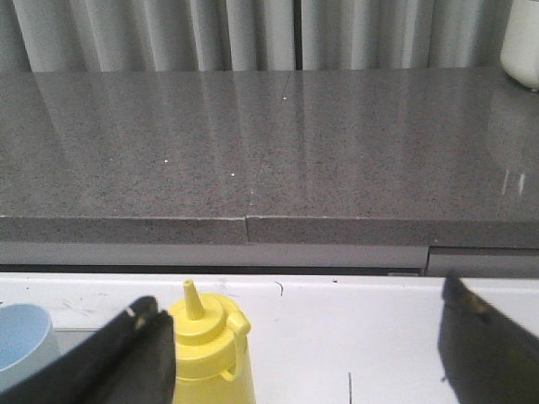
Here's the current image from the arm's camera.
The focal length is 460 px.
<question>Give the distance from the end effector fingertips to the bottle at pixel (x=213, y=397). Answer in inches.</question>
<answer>8.9 in</answer>
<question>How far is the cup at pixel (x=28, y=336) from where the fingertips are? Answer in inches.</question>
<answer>14.6 in</answer>
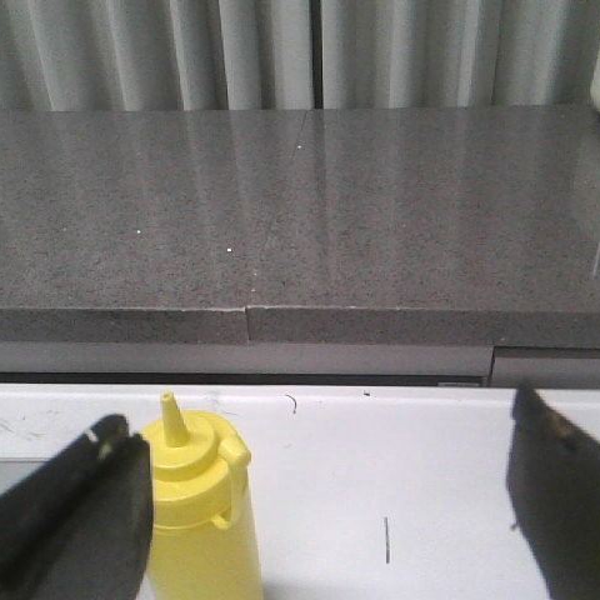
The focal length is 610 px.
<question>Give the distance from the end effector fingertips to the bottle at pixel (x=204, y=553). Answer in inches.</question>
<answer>8.9 in</answer>
